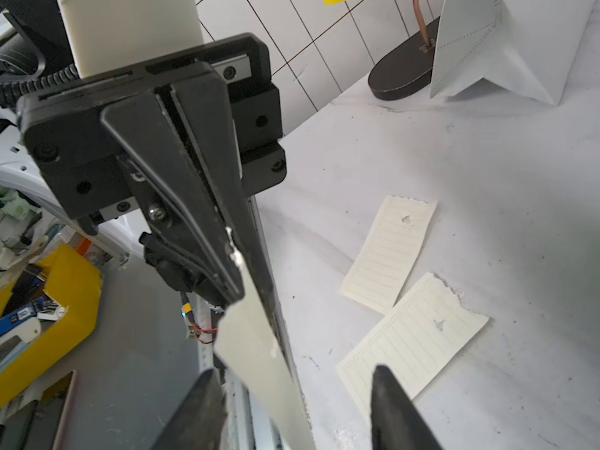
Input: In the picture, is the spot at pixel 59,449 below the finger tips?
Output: yes
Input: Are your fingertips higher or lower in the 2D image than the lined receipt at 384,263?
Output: lower
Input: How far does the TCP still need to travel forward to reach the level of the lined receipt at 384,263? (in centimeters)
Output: 25.6
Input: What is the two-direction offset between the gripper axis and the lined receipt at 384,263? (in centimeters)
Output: right 9.8; down 16.4
